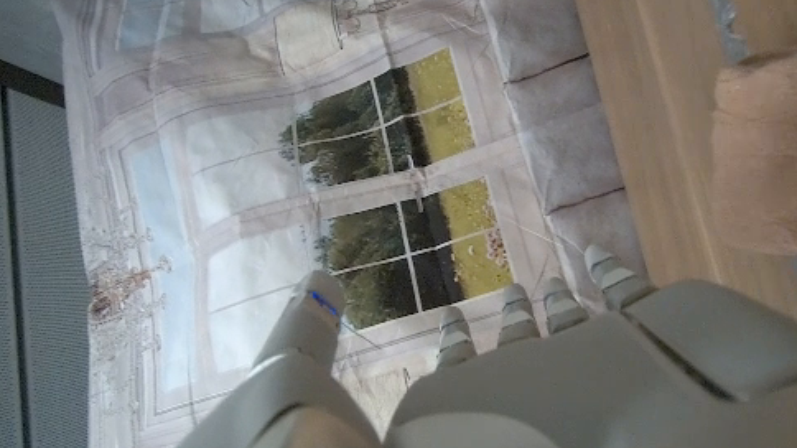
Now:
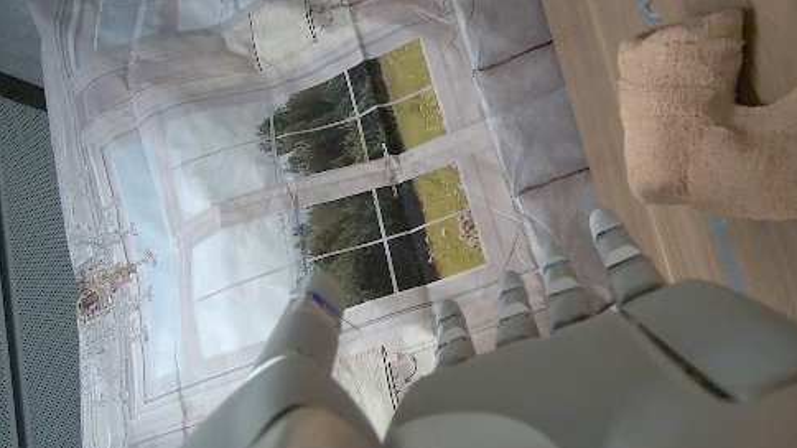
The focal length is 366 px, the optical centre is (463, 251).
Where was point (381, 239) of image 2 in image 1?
[404, 255]
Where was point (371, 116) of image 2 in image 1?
[397, 126]
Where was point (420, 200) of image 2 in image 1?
[446, 215]
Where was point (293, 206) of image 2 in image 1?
[315, 218]
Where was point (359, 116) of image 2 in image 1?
[385, 125]
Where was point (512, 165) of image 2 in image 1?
[544, 182]
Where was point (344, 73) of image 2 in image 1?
[370, 81]
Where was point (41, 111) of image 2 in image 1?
[61, 109]
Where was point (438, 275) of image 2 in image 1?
[464, 295]
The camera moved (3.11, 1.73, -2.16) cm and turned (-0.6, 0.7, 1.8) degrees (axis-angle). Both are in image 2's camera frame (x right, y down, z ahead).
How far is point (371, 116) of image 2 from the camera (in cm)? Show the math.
In image 1: (397, 126)
Lens distortion: small, but non-square pixels can throw off triangulation
Estimated depth ≈ 56.0 cm
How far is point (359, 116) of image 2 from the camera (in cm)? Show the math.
In image 1: (385, 125)
Lens distortion: small, but non-square pixels can throw off triangulation
Estimated depth ≈ 56.2 cm
